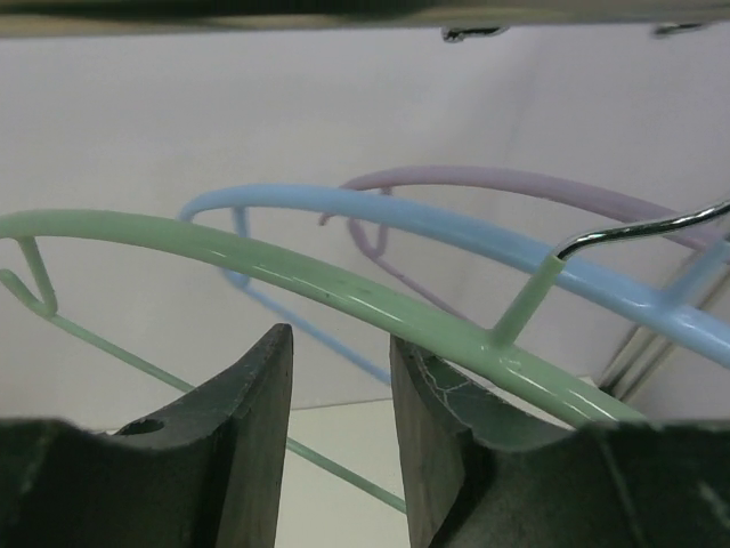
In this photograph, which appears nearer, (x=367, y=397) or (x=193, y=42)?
(x=193, y=42)

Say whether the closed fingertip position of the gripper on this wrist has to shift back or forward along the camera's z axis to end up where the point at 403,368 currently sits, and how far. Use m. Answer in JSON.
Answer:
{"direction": "back", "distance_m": 0.037}

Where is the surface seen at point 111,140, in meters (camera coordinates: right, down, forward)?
(-0.182, -0.095, 0.344)

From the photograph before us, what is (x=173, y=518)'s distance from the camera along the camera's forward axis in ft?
0.18

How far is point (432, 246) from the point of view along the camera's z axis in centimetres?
47.9

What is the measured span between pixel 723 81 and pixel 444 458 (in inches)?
18.63

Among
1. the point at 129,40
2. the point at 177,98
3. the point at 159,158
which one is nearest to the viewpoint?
the point at 129,40

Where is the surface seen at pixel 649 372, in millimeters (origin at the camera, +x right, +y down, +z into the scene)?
(369, 128, 652)

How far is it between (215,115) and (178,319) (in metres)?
0.22

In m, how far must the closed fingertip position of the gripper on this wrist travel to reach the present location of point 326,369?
0.45

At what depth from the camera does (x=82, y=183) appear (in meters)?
0.36

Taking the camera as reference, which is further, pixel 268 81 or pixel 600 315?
pixel 600 315

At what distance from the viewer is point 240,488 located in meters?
0.07

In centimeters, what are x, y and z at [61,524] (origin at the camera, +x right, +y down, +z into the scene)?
(-2.2, 1.8, 3.4)

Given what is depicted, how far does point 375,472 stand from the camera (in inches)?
22.84

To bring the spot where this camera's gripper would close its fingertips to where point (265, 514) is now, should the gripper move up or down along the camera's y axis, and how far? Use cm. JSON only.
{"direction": "down", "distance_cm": 2.9}

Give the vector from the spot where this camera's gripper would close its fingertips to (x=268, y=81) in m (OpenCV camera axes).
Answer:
(-0.059, -0.150, 0.188)

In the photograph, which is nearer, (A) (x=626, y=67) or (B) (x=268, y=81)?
(B) (x=268, y=81)

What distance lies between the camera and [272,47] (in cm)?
32.3

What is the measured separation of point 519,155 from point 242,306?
0.29m

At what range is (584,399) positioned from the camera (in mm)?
112

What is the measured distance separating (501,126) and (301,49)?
0.555 feet

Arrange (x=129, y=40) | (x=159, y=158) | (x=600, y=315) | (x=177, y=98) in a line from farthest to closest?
(x=600, y=315), (x=159, y=158), (x=177, y=98), (x=129, y=40)

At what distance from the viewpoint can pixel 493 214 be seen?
18.37 inches

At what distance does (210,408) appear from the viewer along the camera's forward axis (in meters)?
0.08

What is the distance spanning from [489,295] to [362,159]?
0.24 meters

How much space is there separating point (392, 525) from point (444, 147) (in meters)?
0.41
